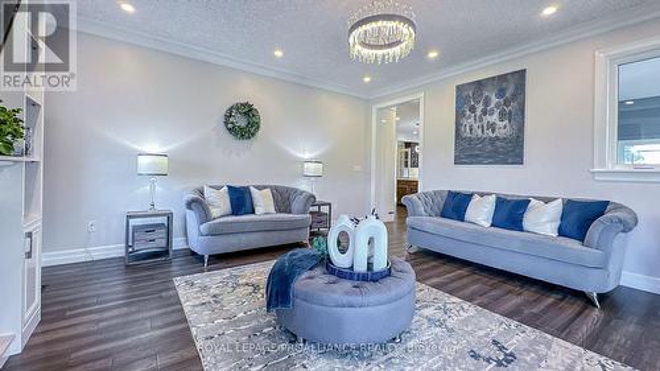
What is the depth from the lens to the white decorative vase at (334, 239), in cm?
211.7
